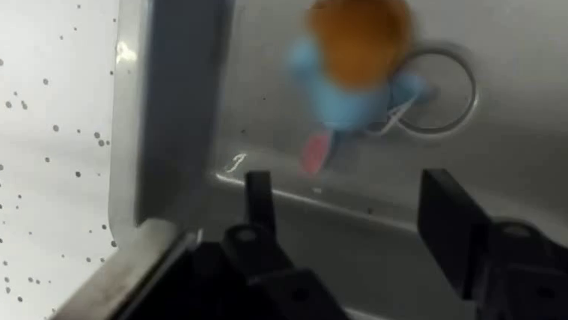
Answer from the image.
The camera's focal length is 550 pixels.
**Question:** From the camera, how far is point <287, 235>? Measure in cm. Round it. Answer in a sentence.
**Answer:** The range from the camera to point <287, 235> is 28 cm.

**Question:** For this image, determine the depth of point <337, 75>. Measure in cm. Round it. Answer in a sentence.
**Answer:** The estimated depth of point <337, 75> from the camera is 26 cm.

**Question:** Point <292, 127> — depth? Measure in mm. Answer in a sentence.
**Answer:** In camera coordinates, point <292, 127> has a depth of 286 mm.

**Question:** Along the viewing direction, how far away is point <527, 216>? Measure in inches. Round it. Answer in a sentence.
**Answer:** Seen from the camera, point <527, 216> lies at a depth of 11 in.

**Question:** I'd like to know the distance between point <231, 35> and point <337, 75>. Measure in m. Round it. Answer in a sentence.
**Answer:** A straight line from point <231, 35> to point <337, 75> would be 0.06 m long.

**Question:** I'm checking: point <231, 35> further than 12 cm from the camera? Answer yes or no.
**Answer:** yes

